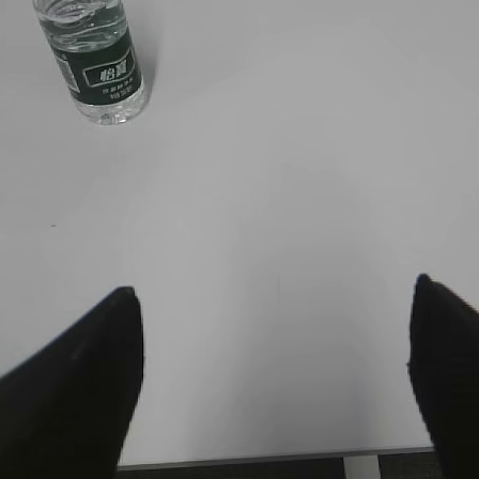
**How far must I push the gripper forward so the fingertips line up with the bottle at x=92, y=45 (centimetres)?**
Approximately 29.6cm

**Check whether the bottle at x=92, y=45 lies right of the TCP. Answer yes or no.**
No

